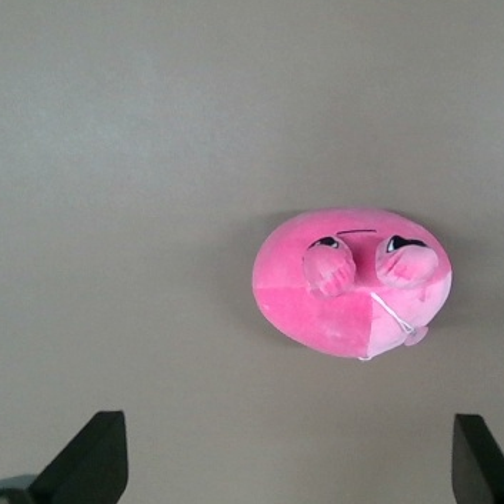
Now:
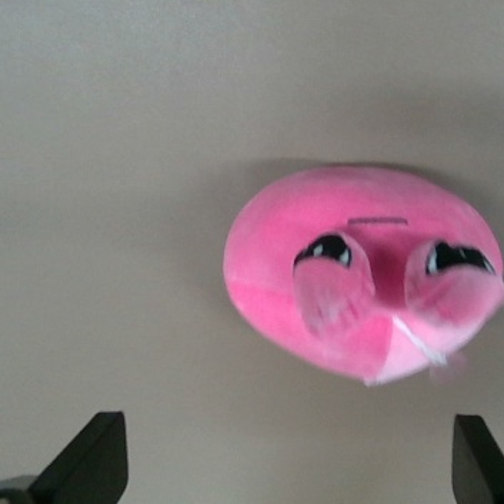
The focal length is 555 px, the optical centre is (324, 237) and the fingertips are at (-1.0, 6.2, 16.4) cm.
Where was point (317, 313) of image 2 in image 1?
[319, 277]
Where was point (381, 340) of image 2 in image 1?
[366, 312]
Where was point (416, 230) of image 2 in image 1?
[381, 234]
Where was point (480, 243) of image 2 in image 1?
[430, 245]
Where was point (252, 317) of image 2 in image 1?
[274, 315]
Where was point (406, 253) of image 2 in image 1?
[375, 246]
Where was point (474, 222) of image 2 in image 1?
[425, 233]
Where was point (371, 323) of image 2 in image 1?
[357, 299]
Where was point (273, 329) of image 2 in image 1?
[290, 320]
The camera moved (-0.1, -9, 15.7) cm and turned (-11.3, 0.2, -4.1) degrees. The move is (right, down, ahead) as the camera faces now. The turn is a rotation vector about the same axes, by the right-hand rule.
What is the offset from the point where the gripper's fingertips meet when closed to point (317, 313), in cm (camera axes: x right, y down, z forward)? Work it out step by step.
Same point in image 1: (319, 277)
Lens distortion: small
Without the rotation = (319, 277) rotated by (11.3, -0.2, 4.1) degrees = (318, 167)
Parallax in y = 167 - 313 = -146 px
Pixels from centre = 167 - 237 = -70 px
Depth = (focal length · move down - pixels from centre · move ahead) / parallax = (555 · (-9) - (-70) · 15.7) / (-146) = (-4995 - (-1099)) / (-146) = -3896 / (-146) = 26.7 cm
Right of the camera = (x - centre x) · depth / focal length = (317 - 324) · 26.7 / 555 = -0.3 cm
Down from the camera = (y - centre y) · depth / focal length = (313 - 237) · 26.7 / 555 = 3.7 cm
From the fingertips = (right, down, depth) - fingertips = (-0.3, 3.7, 26.7) - (-1.0, 6.2, 16.4) = (0.7, -2.5, 10.3) cm
Between the fingers? no
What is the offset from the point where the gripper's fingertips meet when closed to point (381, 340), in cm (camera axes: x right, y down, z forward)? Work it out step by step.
Same point in image 1: (366, 312)
Lens distortion: small
Without the rotation = (366, 312) rotated by (11.3, -0.2, 4.1) degrees = (362, 205)
Parallax in y = 205 - 340 = -135 px
Pixels from centre = 205 - 237 = -32 px
Depth = (focal length · move down - pixels from centre · move ahead) / parallax = (555 · (-9) - (-32) · 15.7) / (-135) = (-4995 - (-502.4)) / (-135) = -4492.6 / (-135) = 33.3 cm
Right of the camera = (x - centre x) · depth / focal length = (381 - 324) · 33.3 / 555 = 3.4 cm
Down from the camera = (y - centre y) · depth / focal length = (340 - 237) · 33.3 / 555 = 6.2 cm
From the fingertips = (right, down, depth) - fingertips = (3.4, 6.2, 33.3) - (-1.0, 6.2, 16.4) = (4.4, 0.0, 16.9) cm
Between the fingers? no
